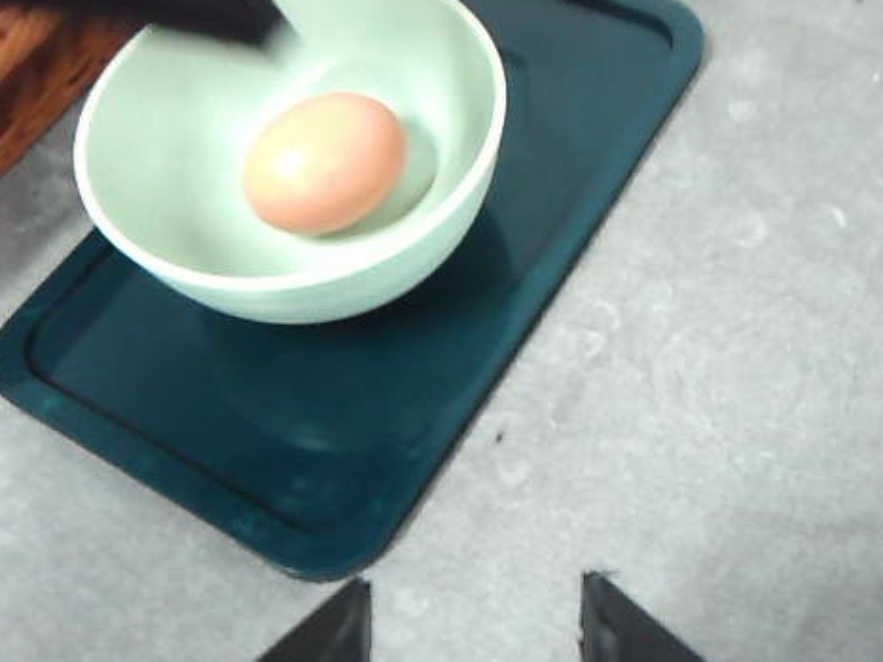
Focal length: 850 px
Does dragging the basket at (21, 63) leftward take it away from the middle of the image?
Yes.

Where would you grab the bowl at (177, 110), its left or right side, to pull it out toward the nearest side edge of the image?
Left.

